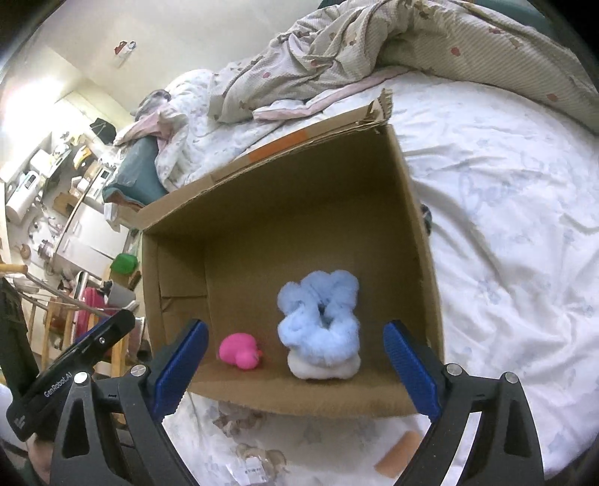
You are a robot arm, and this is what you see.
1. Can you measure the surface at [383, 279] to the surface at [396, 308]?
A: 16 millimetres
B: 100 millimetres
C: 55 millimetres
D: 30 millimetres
D: 30 millimetres
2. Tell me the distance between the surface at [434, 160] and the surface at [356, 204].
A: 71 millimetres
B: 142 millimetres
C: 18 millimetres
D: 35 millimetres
B: 142 millimetres
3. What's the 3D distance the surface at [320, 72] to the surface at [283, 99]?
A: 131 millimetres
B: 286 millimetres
A: 131 millimetres
